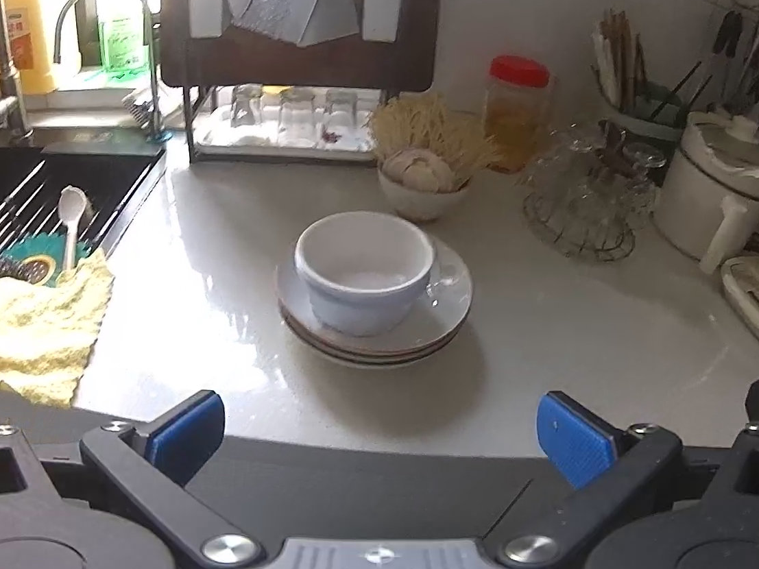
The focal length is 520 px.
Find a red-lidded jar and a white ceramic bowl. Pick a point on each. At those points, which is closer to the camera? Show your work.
Red-lidded jar: pixel (518, 86), depth ≈ 70.0 cm
White ceramic bowl: pixel (362, 266), depth ≈ 50.4 cm
Comparison: 50.4 < 70.0
Closer: white ceramic bowl
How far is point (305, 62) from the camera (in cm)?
67.1
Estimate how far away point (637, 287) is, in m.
0.609
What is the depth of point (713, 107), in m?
0.701
